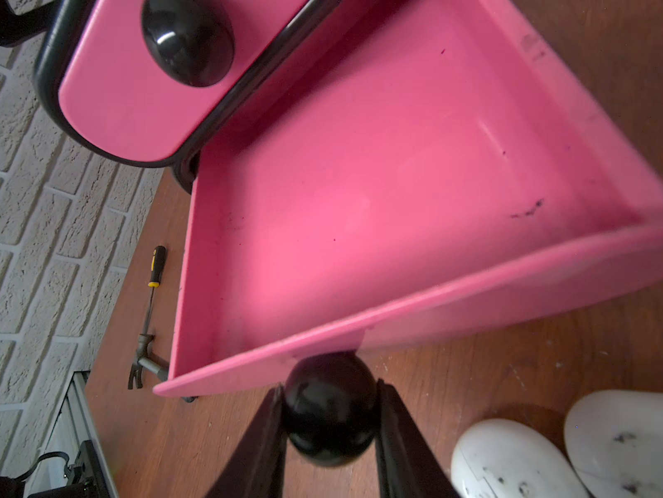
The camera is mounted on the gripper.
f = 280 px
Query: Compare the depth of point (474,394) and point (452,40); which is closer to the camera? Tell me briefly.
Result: From the camera's viewpoint, the closer of point (474,394) and point (452,40) is point (452,40).
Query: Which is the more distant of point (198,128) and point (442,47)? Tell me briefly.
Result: Of point (198,128) and point (442,47), the more remote from the camera is point (198,128).
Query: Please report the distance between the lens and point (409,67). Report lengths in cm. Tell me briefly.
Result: Point (409,67) is at a depth of 12.5 centimeters.
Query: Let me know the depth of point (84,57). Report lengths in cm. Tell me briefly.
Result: From where the picture was taken, point (84,57) is about 10.8 centimeters away.
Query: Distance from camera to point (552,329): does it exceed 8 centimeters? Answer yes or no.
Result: yes
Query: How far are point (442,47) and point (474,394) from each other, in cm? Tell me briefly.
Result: The distance of point (442,47) from point (474,394) is about 15.3 centimeters.
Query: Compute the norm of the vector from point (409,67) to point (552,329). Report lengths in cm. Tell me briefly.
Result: The distance of point (409,67) from point (552,329) is about 13.1 centimeters.
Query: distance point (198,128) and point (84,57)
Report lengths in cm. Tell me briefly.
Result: The distance separating point (198,128) and point (84,57) is roughly 4.7 centimeters.
